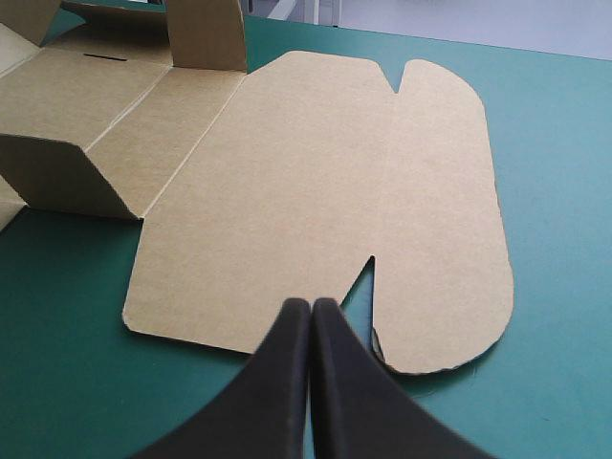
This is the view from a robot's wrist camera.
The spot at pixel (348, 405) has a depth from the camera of 7.3 cm.
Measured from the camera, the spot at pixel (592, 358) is 29.9 cm away.
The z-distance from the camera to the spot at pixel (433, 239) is 37.4 cm.
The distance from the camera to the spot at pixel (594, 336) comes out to 31.2 cm.
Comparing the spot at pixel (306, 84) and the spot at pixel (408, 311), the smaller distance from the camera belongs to the spot at pixel (408, 311).
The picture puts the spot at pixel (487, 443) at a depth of 25.6 cm.
